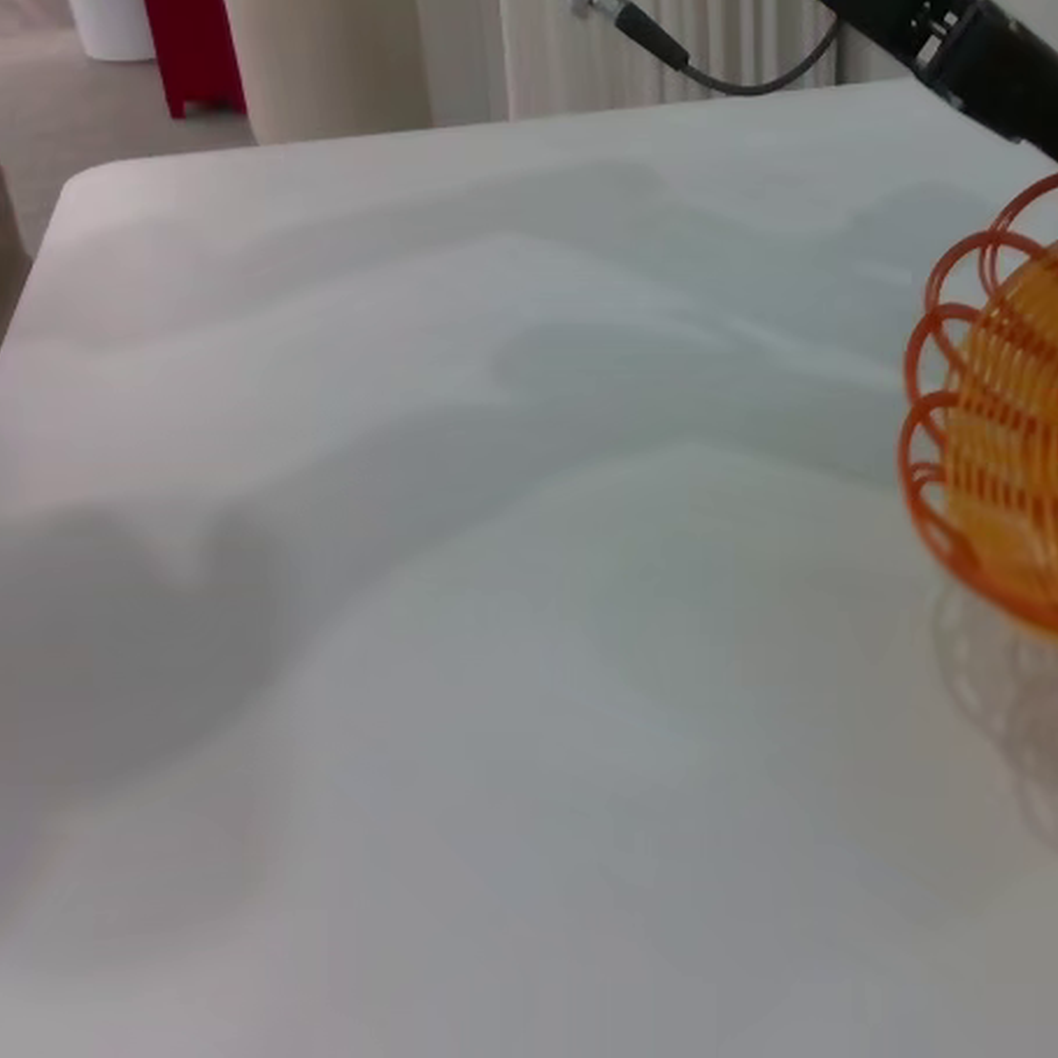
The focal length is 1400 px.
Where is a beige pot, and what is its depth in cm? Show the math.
Location: (329, 31)
Opposite edges: (235, 47), (416, 22)
Size in pixels = sqrt((416 - 235)^2 + (47 - 22)^2) = 183 px
Physical size ≈ 24.7 cm
Depth = focal length * physical size / size in pixels = 1400 * 24.7 / 183 = 189.0 cm
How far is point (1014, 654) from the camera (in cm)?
35.1
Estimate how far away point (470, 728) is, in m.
0.335
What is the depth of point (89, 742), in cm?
33.7
